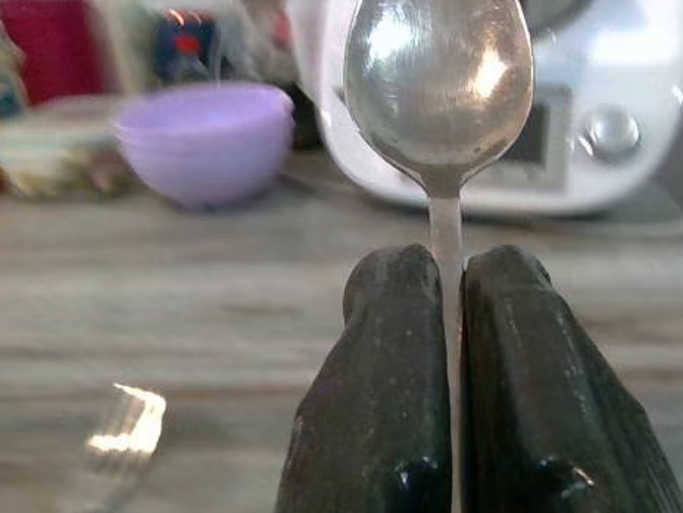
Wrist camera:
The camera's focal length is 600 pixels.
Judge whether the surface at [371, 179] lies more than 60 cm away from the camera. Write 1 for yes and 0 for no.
0
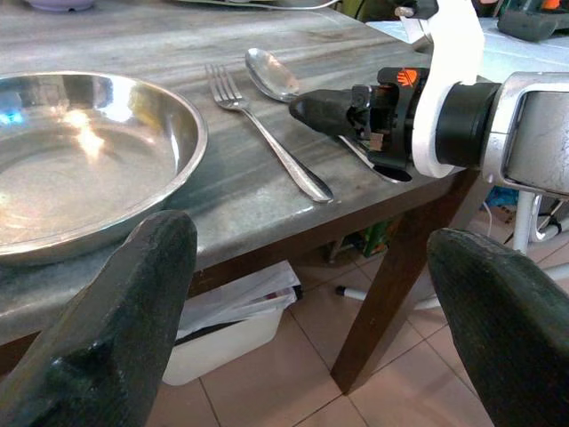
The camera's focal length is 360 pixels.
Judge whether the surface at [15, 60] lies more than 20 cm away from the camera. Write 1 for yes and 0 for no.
1
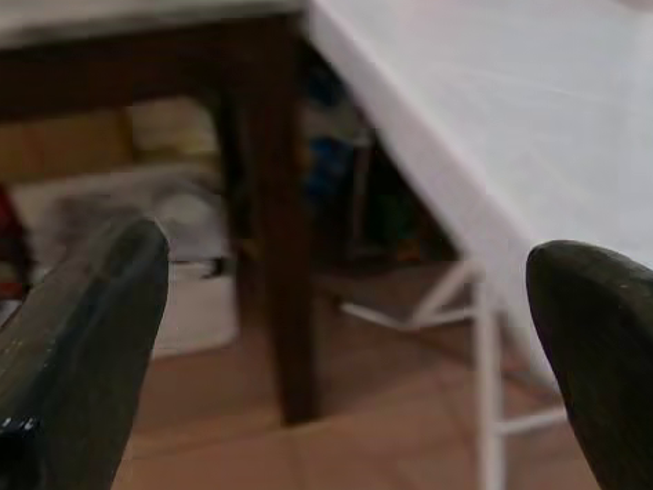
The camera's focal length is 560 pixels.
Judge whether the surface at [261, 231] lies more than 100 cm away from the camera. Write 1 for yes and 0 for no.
0
